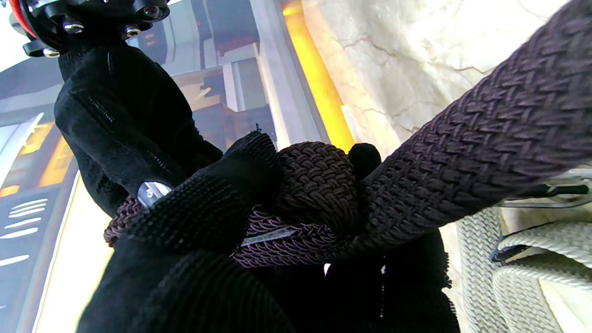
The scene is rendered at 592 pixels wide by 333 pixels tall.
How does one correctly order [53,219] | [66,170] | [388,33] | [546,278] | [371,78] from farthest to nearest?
[66,170] > [53,219] > [371,78] > [388,33] > [546,278]

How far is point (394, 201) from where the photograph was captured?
85 millimetres

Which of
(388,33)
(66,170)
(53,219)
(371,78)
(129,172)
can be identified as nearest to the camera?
(129,172)

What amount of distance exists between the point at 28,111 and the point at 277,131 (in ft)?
2.52

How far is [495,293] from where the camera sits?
17.5 cm

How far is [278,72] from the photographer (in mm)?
684

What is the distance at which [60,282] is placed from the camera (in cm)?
44.3

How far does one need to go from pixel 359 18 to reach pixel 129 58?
0.32 m

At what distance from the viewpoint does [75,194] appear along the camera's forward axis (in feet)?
1.78

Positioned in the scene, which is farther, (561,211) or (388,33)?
(388,33)

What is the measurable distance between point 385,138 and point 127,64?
359 millimetres

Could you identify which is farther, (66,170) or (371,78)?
(66,170)

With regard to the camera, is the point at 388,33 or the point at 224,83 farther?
the point at 224,83

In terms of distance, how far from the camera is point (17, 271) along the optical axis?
1.521 feet

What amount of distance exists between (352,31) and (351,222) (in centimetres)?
40.4

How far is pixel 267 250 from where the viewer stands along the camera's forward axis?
0.11 m

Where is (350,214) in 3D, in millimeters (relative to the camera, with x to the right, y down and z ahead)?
(22, 14, 91)

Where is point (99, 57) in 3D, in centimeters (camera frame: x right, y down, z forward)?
(-10.0, -6.2, 13.2)

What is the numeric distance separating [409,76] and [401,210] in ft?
0.80

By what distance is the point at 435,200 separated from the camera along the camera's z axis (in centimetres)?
7.4

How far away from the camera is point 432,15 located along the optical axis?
0.21m

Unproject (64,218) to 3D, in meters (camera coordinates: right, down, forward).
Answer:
(-0.461, 0.088, 0.513)

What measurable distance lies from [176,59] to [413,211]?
2.837 ft
